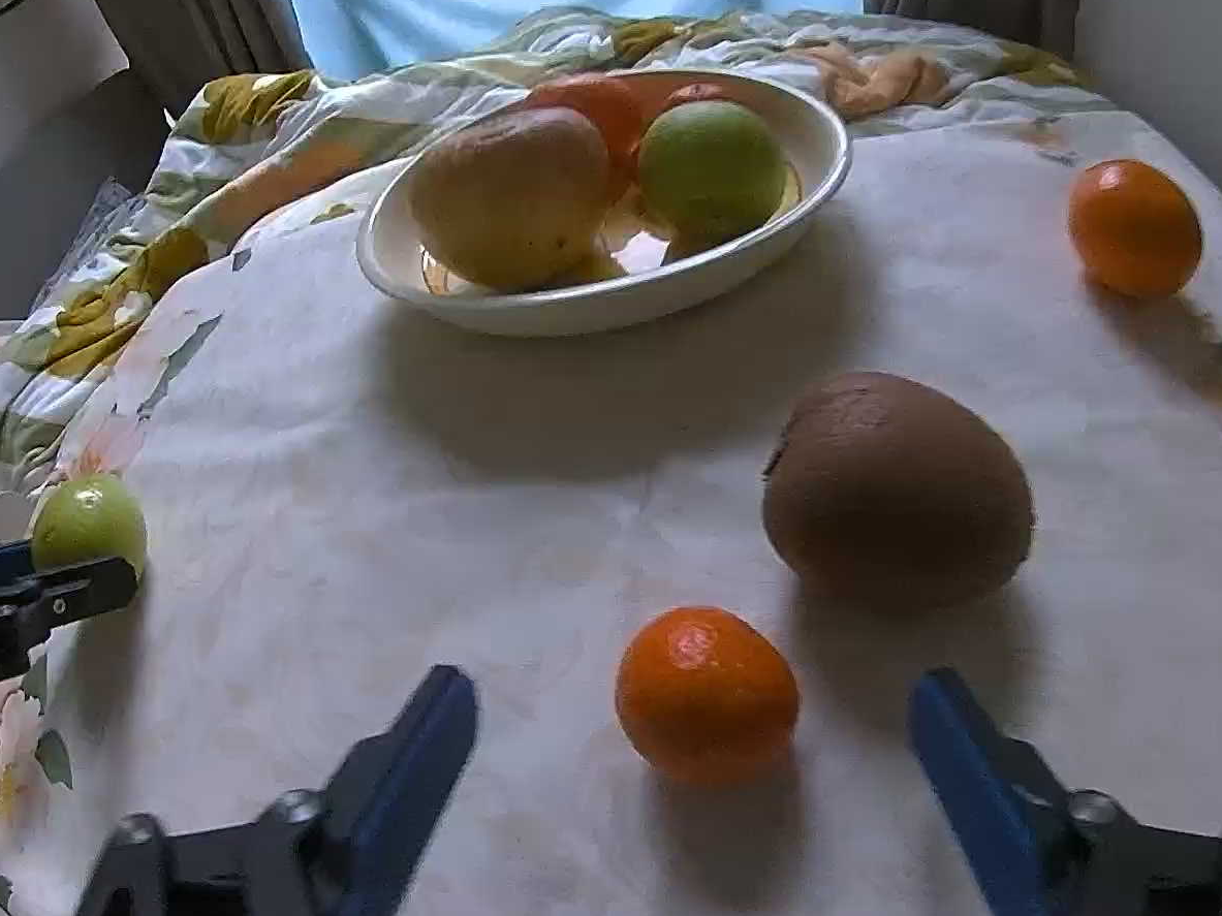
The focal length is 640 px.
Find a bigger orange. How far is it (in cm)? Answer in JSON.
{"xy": [702, 691], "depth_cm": 10.9}
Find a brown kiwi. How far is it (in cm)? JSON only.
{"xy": [893, 500], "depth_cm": 12.4}
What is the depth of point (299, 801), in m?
0.066
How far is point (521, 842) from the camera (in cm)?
12.7
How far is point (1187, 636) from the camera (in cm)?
12.9
